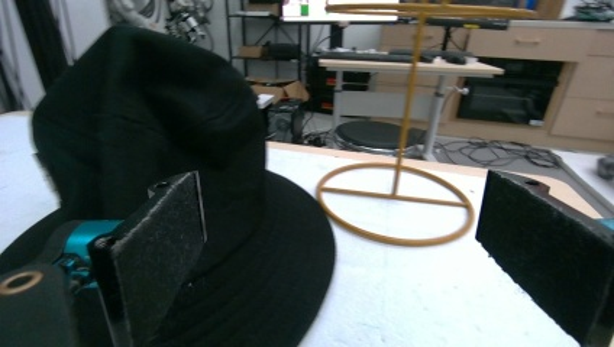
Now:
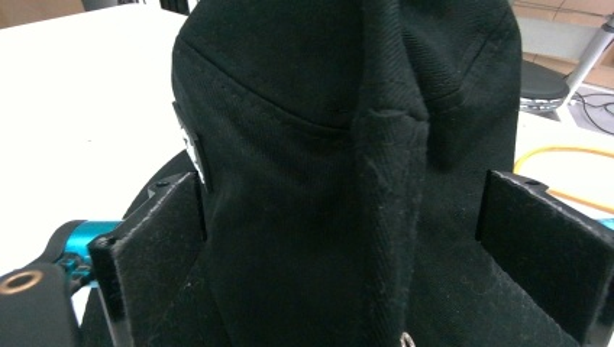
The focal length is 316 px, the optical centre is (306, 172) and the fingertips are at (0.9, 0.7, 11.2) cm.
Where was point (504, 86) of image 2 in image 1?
[242, 120]
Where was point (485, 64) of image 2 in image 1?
[233, 110]
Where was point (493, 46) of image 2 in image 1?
[237, 101]
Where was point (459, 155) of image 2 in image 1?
[225, 159]
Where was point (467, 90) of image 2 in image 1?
[217, 123]
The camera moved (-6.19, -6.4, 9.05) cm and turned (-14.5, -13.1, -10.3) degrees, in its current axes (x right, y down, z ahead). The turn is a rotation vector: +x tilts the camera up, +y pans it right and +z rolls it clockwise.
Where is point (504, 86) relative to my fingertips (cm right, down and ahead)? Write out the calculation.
Match in image 1: (242, 120)
Lens distortion: small
Corrected for the turn = (242, 120) rotated by (14.5, 13.1, 10.3) degrees = (331, 29)
Parallax in x = 331 − 504 = -173 px
Pixels from centre = 331 − 306 = 25 px
Depth = (focal length × move right − pixels from centre × move ahead) / parallax = (316 × (-6.19) − 25 × 9.05) / (-173) = (-1956.04 − 226.25) / (-173) = -2182.29 / (-173) = 12.6 cm
Right of the camera = (x − centre x) × depth / focal length = (504 − 306) × 12.6 / 316 = 7.9 cm
Down from the camera = (y − centre y) × depth / focal length = (86 − 172) × 12.6 / 316 = -3.4 cm
Offset = (right, down, depth) − fingertips = (7.9, -3.4, 12.6) − (0.9, 0.7, 11.2) = (7.0, -4.1, 1.4) cm
Would closing now pinch that exact spot? no
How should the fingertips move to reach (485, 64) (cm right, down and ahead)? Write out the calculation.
Match in image 1: (233, 110)
Lens distortion: small
Corrected for the turn = (233, 110) rotated by (14.5, 13.1, 10.3) degrees = (324, 17)
Parallax in x = 324 − 485 = -161 px
Pixels from centre = 324 − 306 = 18 px
Depth = (focal length × move right − pixels from centre × move ahead) / parallax = (316 × (-6.19) − 18 × 9.05) / (-161) = (-1956.04 − 162.9) / (-161) = -2118.94 / (-161) = 13.2 cm
Right of the camera ≈ 7.6 cm
Down from the camera ≈ -4.6 cm
Offset = (right, down, depth) − fingertips = (7.6, -4.6, 13.2) − (0.9, 0.7, 11.2) = (6.7, -5.3, 2.0) cm
Would closing now pinch that exact spot? no
